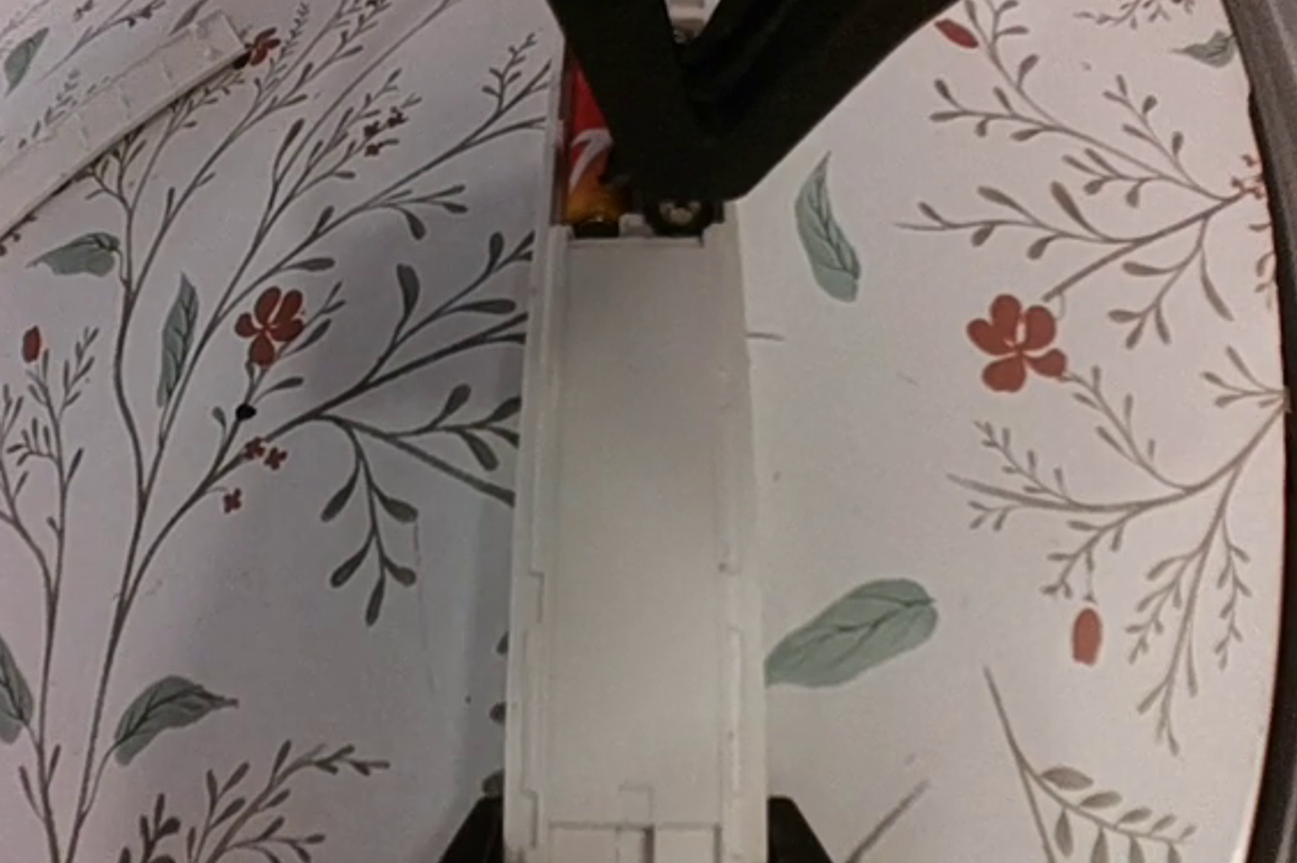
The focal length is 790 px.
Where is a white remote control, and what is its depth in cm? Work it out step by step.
Location: (631, 534)
Edge pixels: (513, 576), (758, 576)
Size in the image = 758 − 513 = 245 px
True size ≈ 2.8 cm
Depth = focal length × true size / size in the image = 790 × 2.8 / 245 = 9.0 cm
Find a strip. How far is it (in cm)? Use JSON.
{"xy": [109, 118], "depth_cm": 16.1}
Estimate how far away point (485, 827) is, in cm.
8.2
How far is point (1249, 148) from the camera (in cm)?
13.4
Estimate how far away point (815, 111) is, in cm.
8.2
